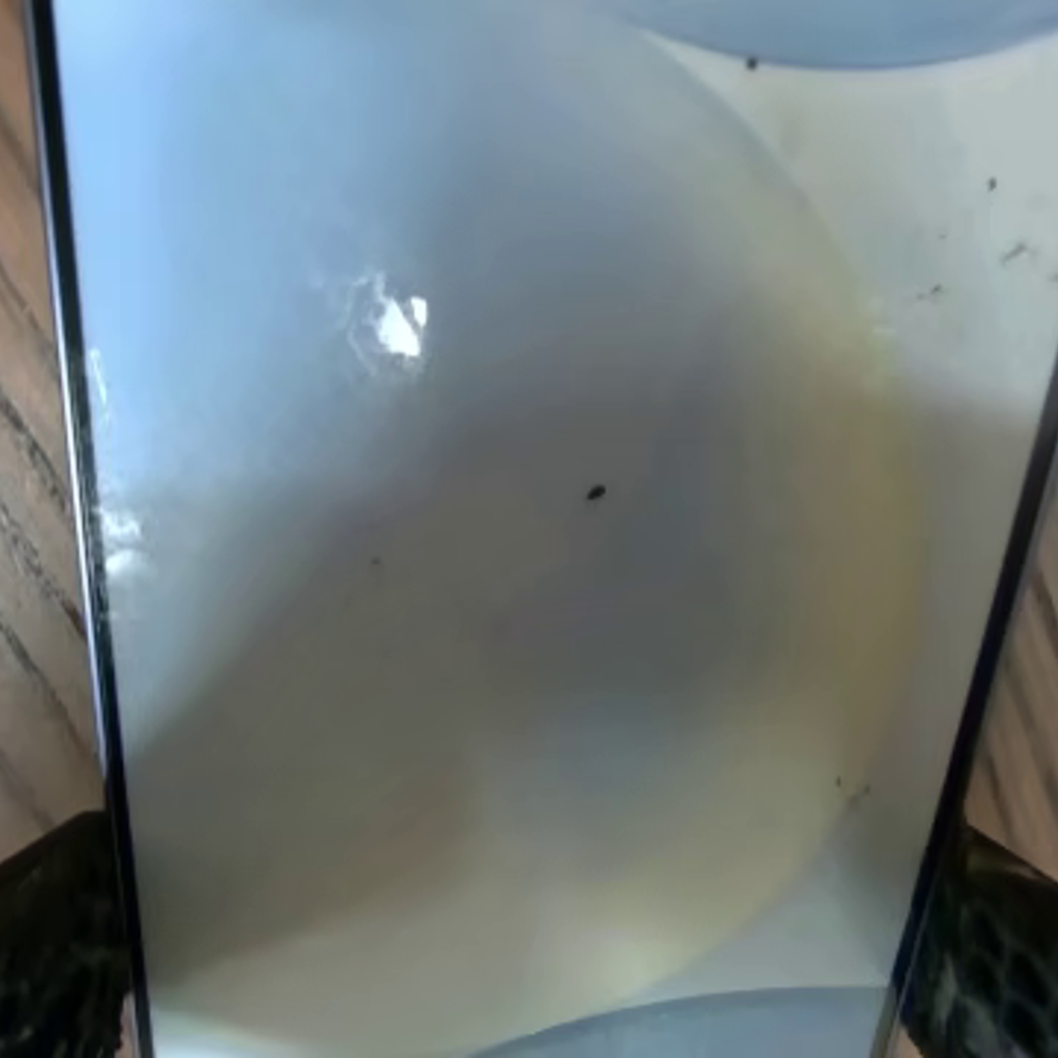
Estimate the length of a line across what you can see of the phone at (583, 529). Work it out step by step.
Physical size ≈ 8.3 cm
Opposite edges: (80, 529), (1033, 529)
Size in pixels = 1033 − 80 = 953 px
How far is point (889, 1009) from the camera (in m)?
0.091
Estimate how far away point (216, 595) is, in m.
0.082
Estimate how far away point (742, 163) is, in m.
0.071
